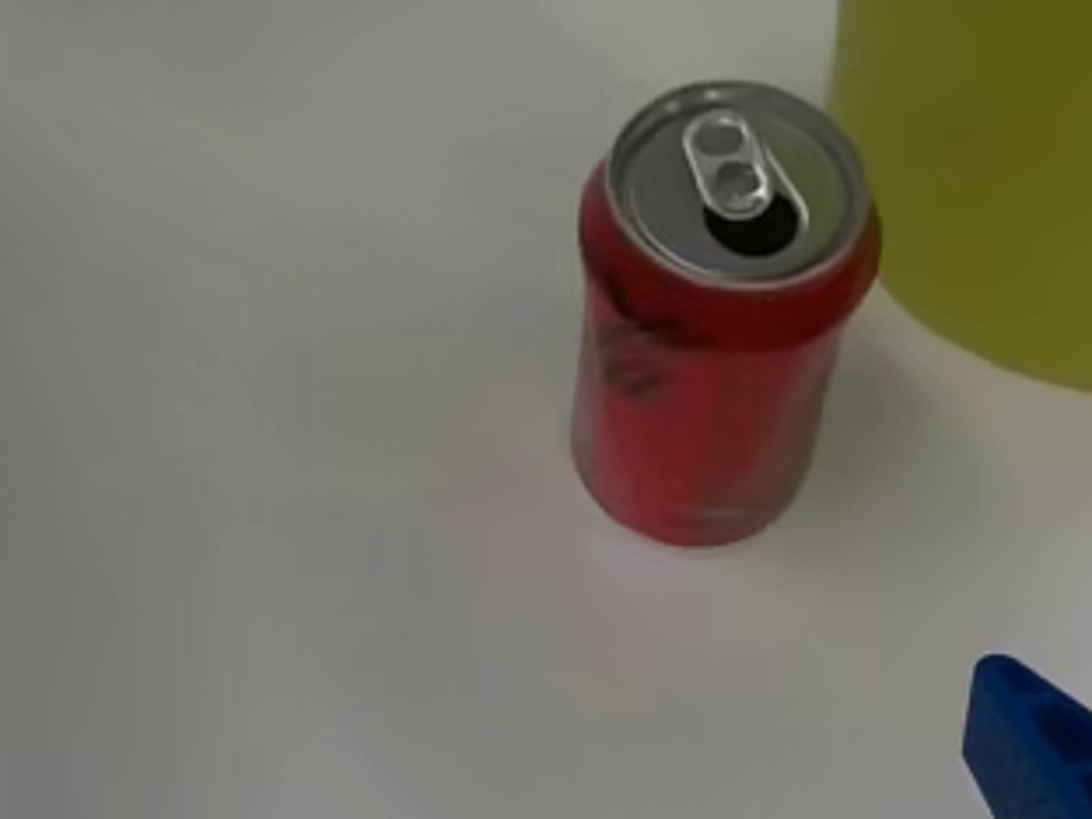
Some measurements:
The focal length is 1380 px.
The can at (719,323) width? My estimate is 2.1 inches.
